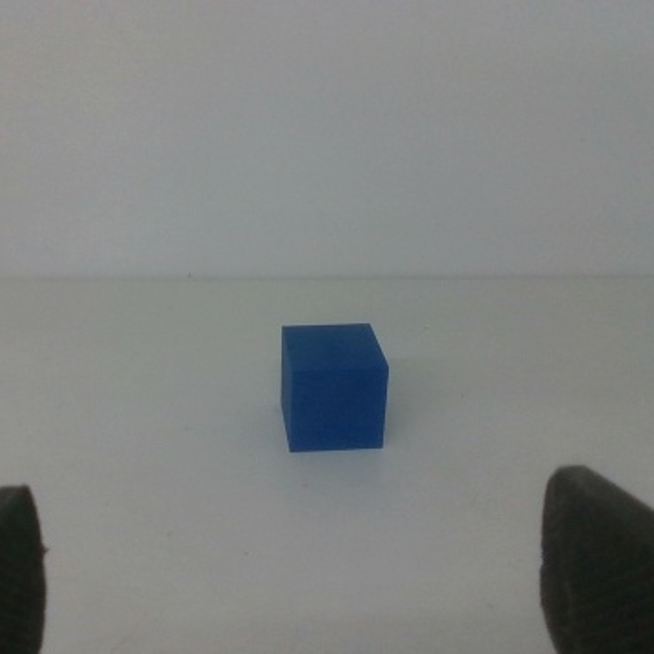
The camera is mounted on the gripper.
By my estimate, the blue cube is 16.3 inches from the camera.
A gripper closing on the blue cube needs an opening of about 2.1 inches.
